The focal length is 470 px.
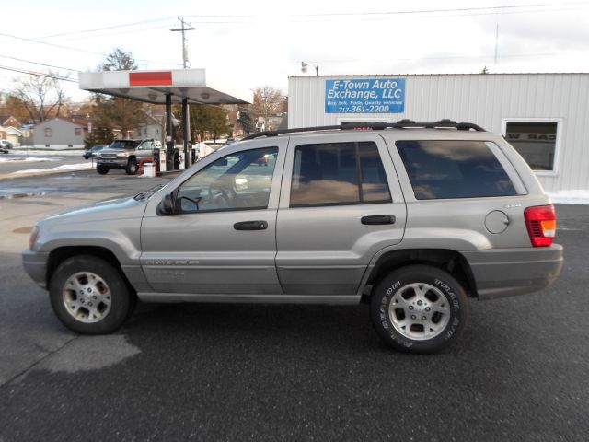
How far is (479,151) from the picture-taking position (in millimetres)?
3777

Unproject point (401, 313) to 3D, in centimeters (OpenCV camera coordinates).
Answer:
(86, 74, 379)

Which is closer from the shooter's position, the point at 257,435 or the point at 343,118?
the point at 257,435

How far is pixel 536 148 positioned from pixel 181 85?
48.9 ft

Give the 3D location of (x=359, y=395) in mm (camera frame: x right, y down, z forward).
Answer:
(432, 1160, 3135)

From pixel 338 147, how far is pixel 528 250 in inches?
65.5

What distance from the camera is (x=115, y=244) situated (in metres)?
3.93

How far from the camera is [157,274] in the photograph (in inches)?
155

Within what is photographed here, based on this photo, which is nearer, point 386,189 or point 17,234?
point 386,189

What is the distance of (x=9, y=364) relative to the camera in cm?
363

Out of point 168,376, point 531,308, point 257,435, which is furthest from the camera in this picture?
point 531,308

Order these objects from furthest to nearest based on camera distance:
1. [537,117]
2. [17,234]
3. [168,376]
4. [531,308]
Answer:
[537,117]
[17,234]
[531,308]
[168,376]

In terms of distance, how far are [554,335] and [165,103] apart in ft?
94.5

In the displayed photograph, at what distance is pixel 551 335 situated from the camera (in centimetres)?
411

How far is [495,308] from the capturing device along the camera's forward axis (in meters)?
4.82

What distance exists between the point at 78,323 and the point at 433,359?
119 inches

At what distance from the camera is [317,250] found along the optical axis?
3.72 meters

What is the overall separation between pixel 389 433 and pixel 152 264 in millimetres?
2273

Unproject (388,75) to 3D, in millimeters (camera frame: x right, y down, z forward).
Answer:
(2982, -4582, 14898)

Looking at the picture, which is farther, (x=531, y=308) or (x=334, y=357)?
(x=531, y=308)

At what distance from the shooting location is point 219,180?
4.01 metres

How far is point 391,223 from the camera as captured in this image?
363 cm

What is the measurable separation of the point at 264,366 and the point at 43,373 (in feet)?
5.35
